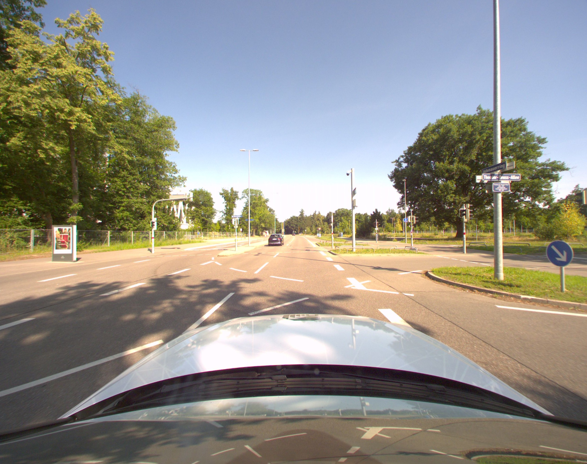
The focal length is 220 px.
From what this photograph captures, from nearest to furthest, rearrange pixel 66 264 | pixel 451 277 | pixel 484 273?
pixel 451 277
pixel 484 273
pixel 66 264

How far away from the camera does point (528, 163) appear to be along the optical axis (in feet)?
88.8

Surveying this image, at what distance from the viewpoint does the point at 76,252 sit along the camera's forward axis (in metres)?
14.6

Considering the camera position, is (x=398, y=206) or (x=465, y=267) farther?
(x=398, y=206)

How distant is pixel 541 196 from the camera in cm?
2728

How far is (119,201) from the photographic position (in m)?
29.5

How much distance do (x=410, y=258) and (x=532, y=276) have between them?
6183 mm

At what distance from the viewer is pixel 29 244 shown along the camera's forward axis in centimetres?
1887

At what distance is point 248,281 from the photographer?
687 centimetres

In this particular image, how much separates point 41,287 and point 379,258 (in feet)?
46.4

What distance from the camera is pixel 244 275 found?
26.6ft

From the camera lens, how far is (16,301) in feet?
18.0

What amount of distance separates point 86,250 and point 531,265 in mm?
32709

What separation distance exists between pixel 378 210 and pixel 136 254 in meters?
43.3

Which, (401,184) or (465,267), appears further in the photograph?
(401,184)

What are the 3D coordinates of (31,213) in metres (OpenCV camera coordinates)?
(-24.01, -1.51, 19.81)

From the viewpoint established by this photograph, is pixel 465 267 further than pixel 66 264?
No

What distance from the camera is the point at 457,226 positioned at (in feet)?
123

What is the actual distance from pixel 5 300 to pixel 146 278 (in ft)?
10.4

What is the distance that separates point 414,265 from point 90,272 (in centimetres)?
1511

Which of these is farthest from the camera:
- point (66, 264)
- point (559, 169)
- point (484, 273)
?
point (559, 169)

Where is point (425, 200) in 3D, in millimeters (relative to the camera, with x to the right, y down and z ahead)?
(18771, -4391, 32322)

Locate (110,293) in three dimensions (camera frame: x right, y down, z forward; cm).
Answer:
(-512, 170, 600)
